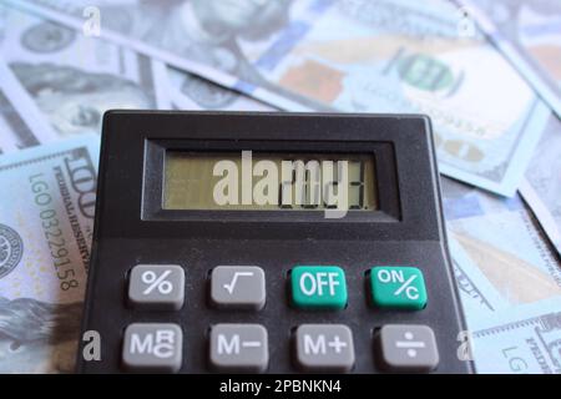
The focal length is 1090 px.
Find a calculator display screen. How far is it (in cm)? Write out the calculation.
Position in the image: (268, 181)
Edge pixels: (163, 181), (375, 181)
Size in the image = 375 − 163 = 212 px
Real size ≈ 4.8 cm
Depth = focal length × real size / size in the image = 1090 × 4.8 / 212 = 24.7 cm
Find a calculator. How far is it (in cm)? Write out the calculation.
Position in the image: (268, 248)
Edge pixels: (96, 237), (448, 256)
Size in the image = √((448 − 96)² + (256 − 237)²) = 353 px
Real size ≈ 7.8 cm
Depth = focal length × real size / size in the image = 1090 × 7.8 / 353 = 24.1 cm
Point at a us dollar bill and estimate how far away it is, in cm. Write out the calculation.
Position in the image: (201, 92)
Edge pixels: (155, 77), (274, 110)
Size in the image = √((274 − 155)² + (110 − 77)²) = 123 px
Real size ≈ 3.5 cm
Depth = focal length × real size / size in the image = 1090 × 3.5 / 123 = 31.0 cm
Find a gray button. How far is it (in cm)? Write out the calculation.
Position in the image: (408, 348)
Edge pixels: (378, 342), (438, 354)
Size in the image = √((438 − 378)² + (354 − 342)²) = 61 px
Real size ≈ 1.3 cm
Depth = focal length × real size / size in the image = 1090 × 1.3 / 61 = 23.2 cm
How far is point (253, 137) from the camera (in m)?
0.25
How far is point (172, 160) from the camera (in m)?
0.25
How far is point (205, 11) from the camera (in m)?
0.33
